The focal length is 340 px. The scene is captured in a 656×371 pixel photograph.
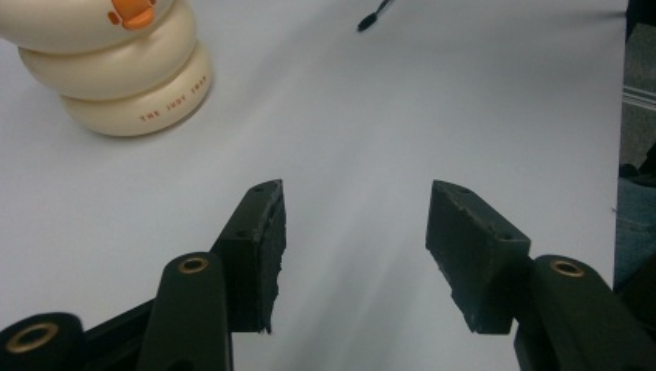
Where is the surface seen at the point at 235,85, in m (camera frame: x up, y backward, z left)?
(0.078, -0.261, 0.072)

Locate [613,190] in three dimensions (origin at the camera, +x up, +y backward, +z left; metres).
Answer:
(-0.003, -0.204, -0.175)

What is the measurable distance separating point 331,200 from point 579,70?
0.229 m

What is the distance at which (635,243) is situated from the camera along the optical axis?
0.896 feet

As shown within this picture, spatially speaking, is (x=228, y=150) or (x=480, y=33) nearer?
(x=228, y=150)

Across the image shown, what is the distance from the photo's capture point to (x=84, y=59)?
181 millimetres

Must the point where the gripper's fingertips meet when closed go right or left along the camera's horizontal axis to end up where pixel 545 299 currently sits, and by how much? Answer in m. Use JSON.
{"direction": "right", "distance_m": 0.030}

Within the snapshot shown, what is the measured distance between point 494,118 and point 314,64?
14.3 cm

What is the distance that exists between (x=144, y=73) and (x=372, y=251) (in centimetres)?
16.7

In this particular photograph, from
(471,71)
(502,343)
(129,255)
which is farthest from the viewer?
(471,71)

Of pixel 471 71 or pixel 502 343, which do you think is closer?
pixel 502 343

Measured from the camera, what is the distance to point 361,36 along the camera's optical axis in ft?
0.956

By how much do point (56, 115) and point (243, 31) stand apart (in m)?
0.161

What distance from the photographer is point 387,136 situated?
9.05 inches

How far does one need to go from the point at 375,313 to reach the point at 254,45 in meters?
0.236

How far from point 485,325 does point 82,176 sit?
0.800 feet

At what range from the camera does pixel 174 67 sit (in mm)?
208

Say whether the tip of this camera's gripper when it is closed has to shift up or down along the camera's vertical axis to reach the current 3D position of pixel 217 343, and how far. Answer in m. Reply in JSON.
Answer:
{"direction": "down", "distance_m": 0.016}

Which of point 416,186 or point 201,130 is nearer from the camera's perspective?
point 416,186

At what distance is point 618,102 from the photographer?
0.801 ft

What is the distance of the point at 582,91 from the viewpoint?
0.251 meters

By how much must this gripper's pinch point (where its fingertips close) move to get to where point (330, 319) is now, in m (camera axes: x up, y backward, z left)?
(-0.059, -0.054, 0.009)

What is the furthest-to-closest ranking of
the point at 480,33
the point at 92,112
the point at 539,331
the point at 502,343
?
the point at 480,33 → the point at 92,112 → the point at 502,343 → the point at 539,331

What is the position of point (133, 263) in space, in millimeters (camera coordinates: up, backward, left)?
(-43, -185, 108)

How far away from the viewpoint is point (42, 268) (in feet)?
0.605

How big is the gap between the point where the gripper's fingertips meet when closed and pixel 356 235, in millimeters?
81

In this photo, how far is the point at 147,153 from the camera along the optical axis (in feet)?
0.742
